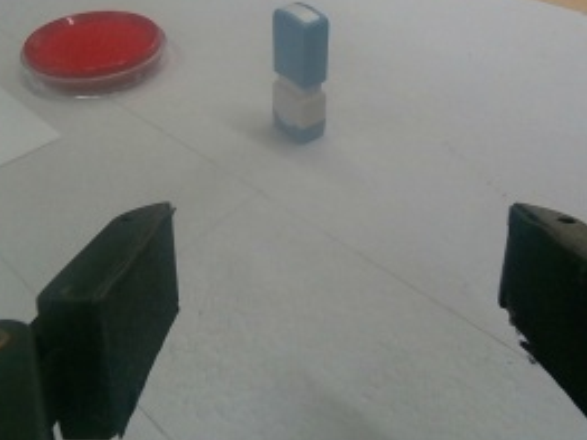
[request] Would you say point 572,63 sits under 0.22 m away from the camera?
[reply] No
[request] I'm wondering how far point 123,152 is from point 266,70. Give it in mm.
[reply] 102 mm
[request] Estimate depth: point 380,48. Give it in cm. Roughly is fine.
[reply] 31 cm
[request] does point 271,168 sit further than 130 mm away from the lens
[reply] Yes
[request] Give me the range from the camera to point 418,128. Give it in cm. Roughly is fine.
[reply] 25 cm
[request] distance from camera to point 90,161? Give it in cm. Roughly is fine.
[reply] 22 cm
